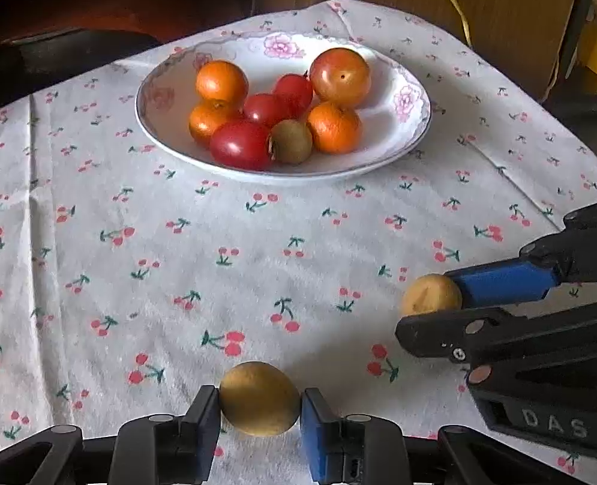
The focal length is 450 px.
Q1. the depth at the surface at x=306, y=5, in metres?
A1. 0.415 metres

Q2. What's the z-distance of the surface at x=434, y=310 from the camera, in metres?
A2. 0.177 metres

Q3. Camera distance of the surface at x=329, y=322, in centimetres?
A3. 19.8 centimetres

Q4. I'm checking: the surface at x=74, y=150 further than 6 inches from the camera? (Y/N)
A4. Y

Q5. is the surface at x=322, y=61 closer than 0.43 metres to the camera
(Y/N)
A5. Y

